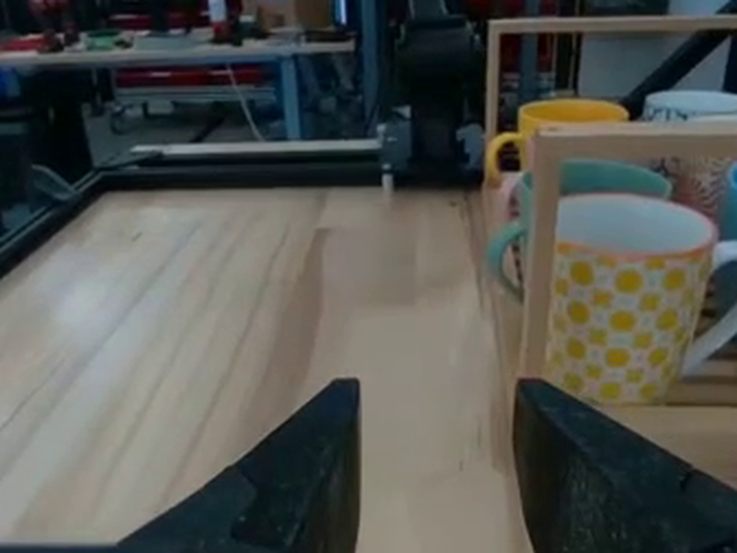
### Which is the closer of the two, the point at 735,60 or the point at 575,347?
The point at 575,347

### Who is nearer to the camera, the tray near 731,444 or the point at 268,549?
The point at 268,549

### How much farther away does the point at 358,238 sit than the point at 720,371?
~0.221 meters

